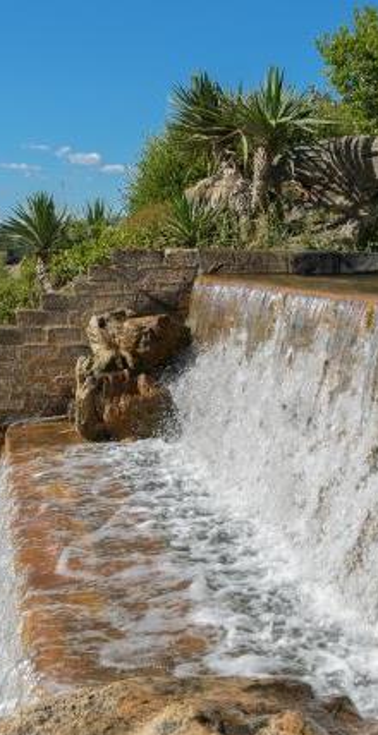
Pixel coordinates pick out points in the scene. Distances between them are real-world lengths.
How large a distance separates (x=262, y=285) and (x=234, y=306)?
0.48m

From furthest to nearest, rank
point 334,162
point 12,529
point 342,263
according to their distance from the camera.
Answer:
point 334,162 → point 342,263 → point 12,529

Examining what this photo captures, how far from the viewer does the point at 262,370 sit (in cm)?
768

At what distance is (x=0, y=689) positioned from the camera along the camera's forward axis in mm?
4170

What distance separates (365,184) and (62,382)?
8125 millimetres

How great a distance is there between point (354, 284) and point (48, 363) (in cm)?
317

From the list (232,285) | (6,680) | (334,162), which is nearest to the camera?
(6,680)

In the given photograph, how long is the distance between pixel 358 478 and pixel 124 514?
1.70 meters

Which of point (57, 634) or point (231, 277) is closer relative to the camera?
point (57, 634)

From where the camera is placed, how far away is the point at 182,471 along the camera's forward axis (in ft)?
26.1

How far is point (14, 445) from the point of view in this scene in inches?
345

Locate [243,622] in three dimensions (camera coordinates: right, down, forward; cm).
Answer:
(26, 125, 468)

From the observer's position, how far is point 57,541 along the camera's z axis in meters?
5.73

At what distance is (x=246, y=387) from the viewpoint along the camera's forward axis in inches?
311

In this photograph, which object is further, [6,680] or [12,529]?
[12,529]

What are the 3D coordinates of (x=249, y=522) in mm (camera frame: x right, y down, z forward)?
(412, 1059, 6512)

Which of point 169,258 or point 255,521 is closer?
point 255,521

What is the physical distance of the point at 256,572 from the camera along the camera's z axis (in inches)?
217

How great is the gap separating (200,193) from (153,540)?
9.67 m

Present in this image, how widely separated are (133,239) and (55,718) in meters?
11.3

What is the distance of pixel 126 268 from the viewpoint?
9.86 m

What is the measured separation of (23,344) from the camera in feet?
31.7

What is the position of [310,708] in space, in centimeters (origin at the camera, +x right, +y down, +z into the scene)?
(36, 100, 281)
